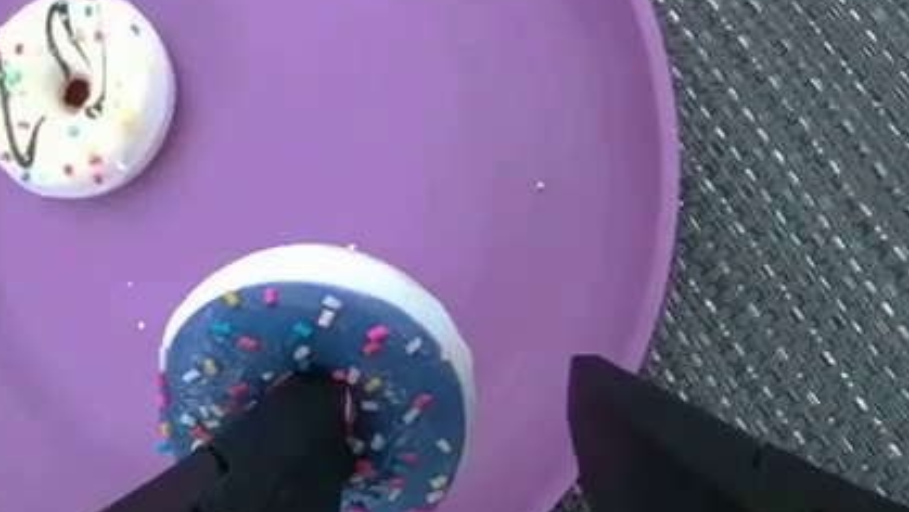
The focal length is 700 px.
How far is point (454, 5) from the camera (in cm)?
15.0
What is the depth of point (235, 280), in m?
0.093
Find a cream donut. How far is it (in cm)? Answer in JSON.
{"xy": [74, 90], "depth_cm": 15.9}
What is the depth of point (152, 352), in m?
0.166
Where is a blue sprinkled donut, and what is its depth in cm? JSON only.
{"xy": [348, 354], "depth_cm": 9.2}
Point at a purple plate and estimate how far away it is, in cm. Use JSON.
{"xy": [348, 64], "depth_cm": 15.8}
